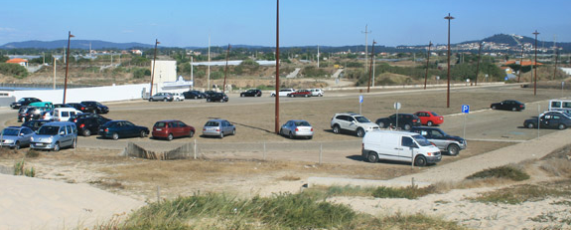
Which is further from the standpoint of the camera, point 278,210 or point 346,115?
point 346,115

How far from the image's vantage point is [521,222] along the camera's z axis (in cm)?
1395

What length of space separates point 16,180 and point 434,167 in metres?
16.3

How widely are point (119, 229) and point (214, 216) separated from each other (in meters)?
2.53

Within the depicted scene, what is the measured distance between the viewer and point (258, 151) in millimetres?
29343

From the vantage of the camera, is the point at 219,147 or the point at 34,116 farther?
the point at 34,116

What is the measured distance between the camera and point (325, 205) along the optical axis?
14.5 metres

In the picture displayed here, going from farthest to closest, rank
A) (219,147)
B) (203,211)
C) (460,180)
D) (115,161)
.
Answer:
(219,147) > (115,161) > (460,180) > (203,211)

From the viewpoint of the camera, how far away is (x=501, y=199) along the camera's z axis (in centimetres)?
1664

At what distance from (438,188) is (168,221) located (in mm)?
9669

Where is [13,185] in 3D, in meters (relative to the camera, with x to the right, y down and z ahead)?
(-7.07, 1.83, 14.75)

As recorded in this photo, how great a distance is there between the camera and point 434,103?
64.4m

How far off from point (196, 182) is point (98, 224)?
7.24m

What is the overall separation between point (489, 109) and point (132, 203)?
49.6 meters

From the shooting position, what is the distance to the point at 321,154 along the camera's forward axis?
27.3 metres

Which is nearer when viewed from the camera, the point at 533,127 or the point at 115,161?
the point at 115,161

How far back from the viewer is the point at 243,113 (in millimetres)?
51025

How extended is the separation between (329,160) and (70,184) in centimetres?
1304

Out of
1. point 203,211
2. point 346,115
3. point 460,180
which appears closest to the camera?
point 203,211

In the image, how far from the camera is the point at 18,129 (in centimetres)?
2902

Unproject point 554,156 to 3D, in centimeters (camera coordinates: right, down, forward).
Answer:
(1258, 195, 2714)

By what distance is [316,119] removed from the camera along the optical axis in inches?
1795

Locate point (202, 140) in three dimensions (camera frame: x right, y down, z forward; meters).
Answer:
(-4.92, 1.52, 33.68)
